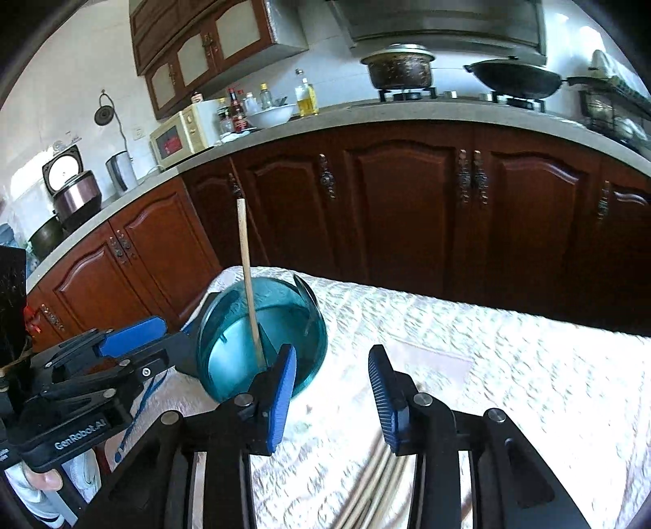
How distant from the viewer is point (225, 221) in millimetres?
1041

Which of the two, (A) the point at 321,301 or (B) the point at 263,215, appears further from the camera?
(B) the point at 263,215

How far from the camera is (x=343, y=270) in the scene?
3.068 ft

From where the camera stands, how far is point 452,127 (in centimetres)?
45.6

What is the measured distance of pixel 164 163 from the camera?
117.3 centimetres

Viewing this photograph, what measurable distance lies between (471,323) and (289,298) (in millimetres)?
198

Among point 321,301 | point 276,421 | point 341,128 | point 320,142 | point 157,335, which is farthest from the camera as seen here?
point 320,142

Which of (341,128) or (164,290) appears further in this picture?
(164,290)

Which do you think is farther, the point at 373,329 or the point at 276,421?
the point at 373,329

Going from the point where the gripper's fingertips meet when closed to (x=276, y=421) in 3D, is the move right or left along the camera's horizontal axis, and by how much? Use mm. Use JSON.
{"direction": "left", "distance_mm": 19}

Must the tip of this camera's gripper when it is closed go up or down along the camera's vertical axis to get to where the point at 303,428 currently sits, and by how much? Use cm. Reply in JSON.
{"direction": "down", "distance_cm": 11.5}

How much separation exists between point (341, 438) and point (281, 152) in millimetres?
779

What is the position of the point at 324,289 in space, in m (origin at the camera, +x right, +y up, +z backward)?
(-0.005, -0.001, -0.342)

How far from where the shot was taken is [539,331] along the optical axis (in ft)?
0.673

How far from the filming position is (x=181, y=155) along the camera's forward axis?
3.581 ft

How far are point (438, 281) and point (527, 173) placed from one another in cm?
45.7

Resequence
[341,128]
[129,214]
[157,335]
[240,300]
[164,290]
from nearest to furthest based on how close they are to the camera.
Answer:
[157,335] → [240,300] → [341,128] → [129,214] → [164,290]

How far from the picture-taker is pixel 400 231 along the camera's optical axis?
2.376 feet

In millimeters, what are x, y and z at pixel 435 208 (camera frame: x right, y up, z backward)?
(295, 222, -624)

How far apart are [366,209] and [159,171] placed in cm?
141.0

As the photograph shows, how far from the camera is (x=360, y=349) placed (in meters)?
0.294

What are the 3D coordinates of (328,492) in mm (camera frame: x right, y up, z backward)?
(0, -195, -183)

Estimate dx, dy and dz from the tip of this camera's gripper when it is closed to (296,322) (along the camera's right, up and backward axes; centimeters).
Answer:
(-3.1, 0.5, -10.2)

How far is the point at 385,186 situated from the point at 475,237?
11.69 inches

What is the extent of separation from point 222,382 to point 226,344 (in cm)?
4.0

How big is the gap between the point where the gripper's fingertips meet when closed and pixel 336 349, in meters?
0.180

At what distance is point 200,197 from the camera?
1.009 meters
